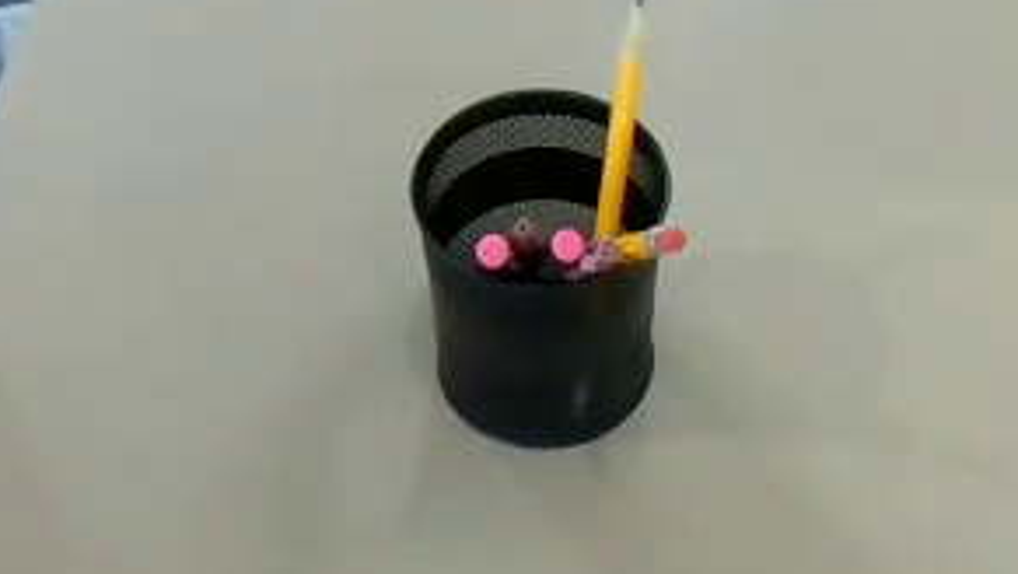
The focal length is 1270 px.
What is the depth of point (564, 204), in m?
0.438
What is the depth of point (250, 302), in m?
0.510
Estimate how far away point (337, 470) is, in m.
0.466
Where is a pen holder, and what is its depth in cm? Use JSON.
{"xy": [547, 313], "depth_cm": 38.3}
